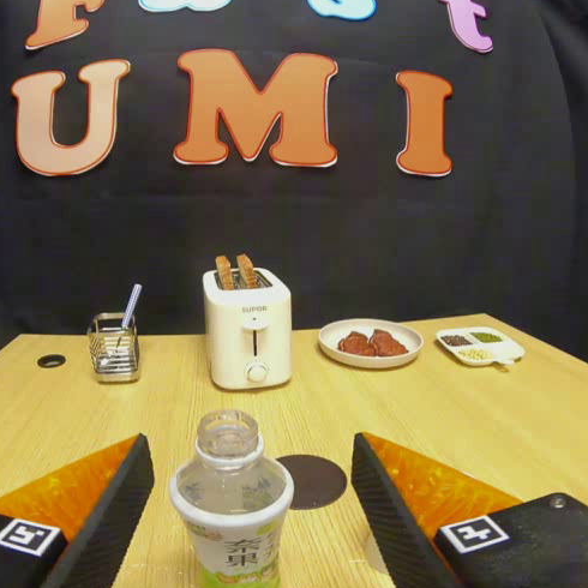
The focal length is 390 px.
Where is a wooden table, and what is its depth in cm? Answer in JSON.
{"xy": [545, 421], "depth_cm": 38.1}
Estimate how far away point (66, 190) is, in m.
0.71
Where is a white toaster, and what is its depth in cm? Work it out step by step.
Position in the image: (247, 346)
Opposite edges: (207, 331), (289, 326)
Size in pixels = √((289 − 207)² + (331 − 326)²) = 82 px
Physical size ≈ 10.7 cm
Depth = focal length × physical size ÷ size in pixels = 390 × 10.7 ÷ 82 = 50.9 cm
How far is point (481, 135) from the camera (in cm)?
80.9
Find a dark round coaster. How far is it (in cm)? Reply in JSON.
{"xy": [315, 481], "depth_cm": 34.5}
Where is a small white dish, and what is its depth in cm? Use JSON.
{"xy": [478, 348], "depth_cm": 61.0}
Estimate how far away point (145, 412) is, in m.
0.46
